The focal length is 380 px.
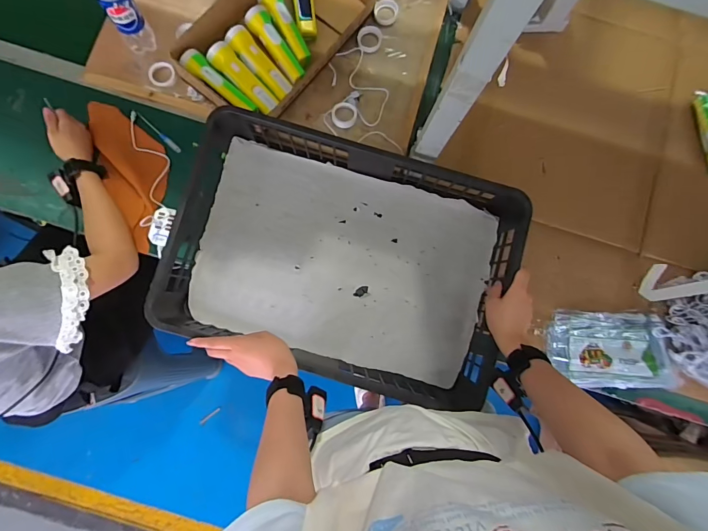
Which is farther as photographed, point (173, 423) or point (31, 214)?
point (173, 423)

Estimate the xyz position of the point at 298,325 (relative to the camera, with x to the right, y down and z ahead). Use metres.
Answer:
(-0.108, 0.117, 0.752)

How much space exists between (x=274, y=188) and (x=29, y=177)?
0.51 meters

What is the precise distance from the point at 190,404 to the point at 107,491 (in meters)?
0.41

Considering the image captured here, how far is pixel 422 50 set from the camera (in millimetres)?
863

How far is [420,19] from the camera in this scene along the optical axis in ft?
2.88

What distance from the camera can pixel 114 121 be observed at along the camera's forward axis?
0.79 meters

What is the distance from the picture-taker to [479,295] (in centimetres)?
74.0

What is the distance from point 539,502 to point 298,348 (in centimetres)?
50.7

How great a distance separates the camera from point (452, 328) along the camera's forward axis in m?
0.76

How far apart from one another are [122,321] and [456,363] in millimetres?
750

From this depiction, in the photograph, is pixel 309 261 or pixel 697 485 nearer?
pixel 697 485

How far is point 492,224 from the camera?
0.76 metres

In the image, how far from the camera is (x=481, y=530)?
28.4 cm

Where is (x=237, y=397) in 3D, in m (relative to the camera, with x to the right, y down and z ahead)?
(-0.426, 0.481, 1.401)

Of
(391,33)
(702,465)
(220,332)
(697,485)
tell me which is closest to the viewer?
(697,485)

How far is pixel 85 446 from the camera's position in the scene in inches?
54.39

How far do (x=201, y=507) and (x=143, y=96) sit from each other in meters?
1.32

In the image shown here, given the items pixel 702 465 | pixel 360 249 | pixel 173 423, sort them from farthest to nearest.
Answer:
1. pixel 173 423
2. pixel 702 465
3. pixel 360 249

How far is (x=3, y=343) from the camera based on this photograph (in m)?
0.57

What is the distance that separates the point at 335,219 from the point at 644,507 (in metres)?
0.61

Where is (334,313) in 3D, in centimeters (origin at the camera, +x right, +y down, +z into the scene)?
(-3.8, 9.5, 76.0)

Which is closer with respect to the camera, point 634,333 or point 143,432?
point 634,333
